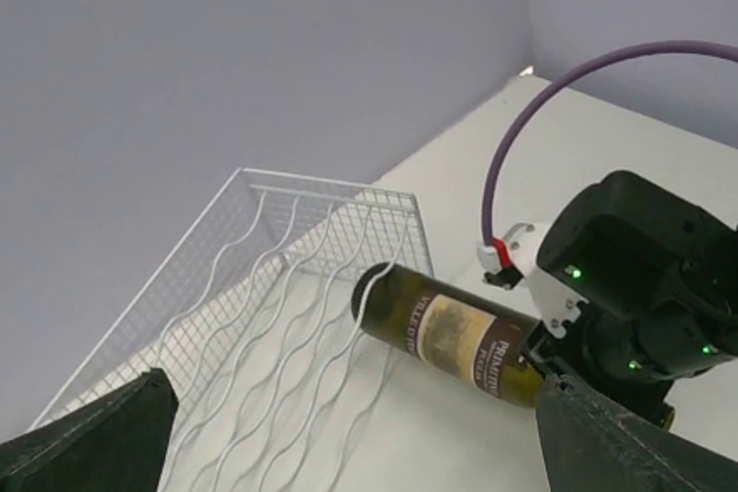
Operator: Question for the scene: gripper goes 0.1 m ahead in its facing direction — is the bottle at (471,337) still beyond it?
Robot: Yes.
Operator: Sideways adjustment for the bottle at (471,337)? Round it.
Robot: About 0.08 m right.
